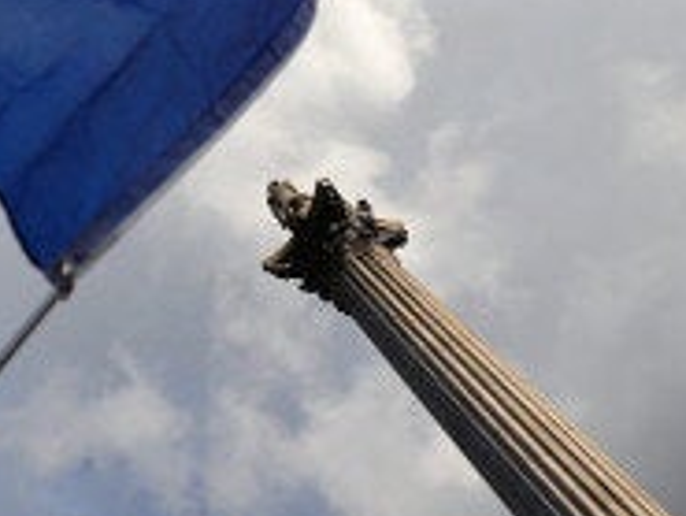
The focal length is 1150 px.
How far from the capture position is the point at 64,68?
6781 millimetres

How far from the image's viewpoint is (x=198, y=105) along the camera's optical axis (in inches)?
273

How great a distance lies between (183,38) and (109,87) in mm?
570

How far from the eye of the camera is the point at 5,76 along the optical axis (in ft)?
21.8

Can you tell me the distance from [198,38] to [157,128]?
68 cm

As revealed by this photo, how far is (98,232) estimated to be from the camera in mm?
6376

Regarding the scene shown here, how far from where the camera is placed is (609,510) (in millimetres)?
13829

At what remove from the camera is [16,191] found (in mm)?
6458

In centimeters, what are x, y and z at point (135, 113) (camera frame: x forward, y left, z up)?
(682, 125, 87)

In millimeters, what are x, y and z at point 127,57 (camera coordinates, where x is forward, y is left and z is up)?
(6911, 1313, 1232)

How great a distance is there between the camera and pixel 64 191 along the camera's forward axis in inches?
257

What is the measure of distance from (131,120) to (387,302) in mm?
10928

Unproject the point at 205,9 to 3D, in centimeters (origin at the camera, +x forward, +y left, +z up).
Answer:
(713, 85, 157)

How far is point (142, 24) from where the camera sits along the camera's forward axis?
6993 mm

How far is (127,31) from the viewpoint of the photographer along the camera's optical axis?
22.8 ft

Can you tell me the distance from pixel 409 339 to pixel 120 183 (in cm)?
1057

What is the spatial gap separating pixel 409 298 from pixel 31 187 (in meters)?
11.3

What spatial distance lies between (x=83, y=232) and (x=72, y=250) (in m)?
0.22
